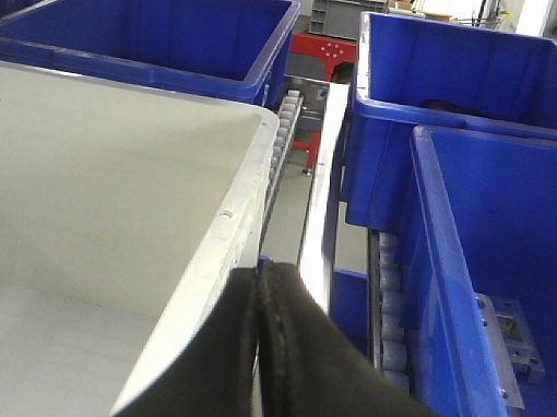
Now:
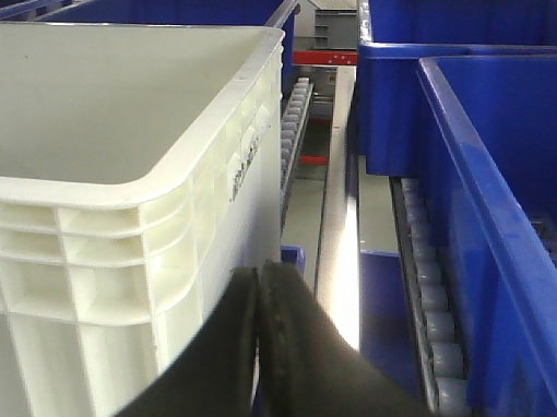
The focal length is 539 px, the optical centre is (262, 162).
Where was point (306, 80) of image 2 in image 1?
[296, 93]
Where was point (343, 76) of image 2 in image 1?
[334, 97]
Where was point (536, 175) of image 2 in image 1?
[515, 255]
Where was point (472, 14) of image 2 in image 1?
[472, 51]
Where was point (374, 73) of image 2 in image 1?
[366, 128]
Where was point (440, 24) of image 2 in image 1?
[439, 56]
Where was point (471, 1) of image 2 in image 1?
[472, 37]
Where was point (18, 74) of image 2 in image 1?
out of view
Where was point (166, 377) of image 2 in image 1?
on the gripper
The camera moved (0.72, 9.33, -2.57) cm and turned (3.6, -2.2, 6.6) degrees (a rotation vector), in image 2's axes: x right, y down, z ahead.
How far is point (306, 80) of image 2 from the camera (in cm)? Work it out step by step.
In image 1: (296, 93)
Lens distortion: small
Corrected for the turn = (296, 93) rotated by (-3.6, 2.2, -6.6) degrees = (310, 122)
Disparity in y = 122 - 80 = 42 px
Pixels from centre = 122 - 162 = -40 px
Depth = (focal length * move down - pixels from centre * move ahead) / disparity = (539 * 9.33 - (-40) * (-2.57)) / 42 = (5028.87 - 102.8) / 42 = 4926.07 / 42 = 117.3 cm
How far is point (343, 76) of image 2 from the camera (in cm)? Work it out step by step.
In image 1: (334, 97)
Lens distortion: small
Corrected for the turn = (334, 97) rotated by (-3.6, 2.2, -6.6) degrees = (349, 122)
Disparity in y = 122 - 76 = 46 px
Pixels from centre = 122 - 162 = -40 px
Depth = (focal length * move down - pixels from centre * move ahead) / disparity = (539 * 9.33 - (-40) * (-2.57)) / 46 = (5028.87 - 102.8) / 46 = 4926.07 / 46 = 107.1 cm
